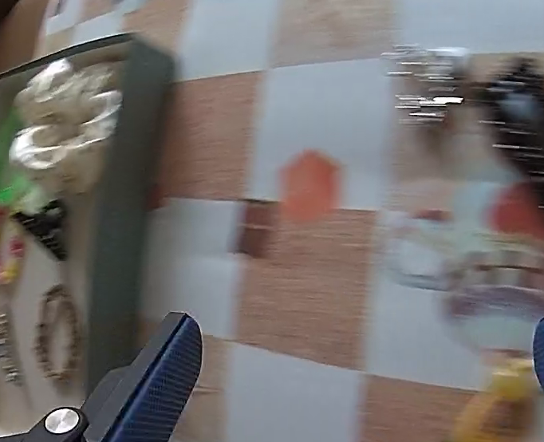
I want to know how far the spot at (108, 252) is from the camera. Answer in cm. approximately 23.9 centimetres
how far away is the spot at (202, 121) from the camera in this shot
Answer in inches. approximately 9.7 inches
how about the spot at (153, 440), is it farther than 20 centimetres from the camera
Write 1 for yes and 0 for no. 0
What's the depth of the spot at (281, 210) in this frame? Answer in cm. approximately 21.4 centimetres
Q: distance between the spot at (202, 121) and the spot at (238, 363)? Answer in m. approximately 0.120 metres
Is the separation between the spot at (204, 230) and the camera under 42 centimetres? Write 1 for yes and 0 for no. 1
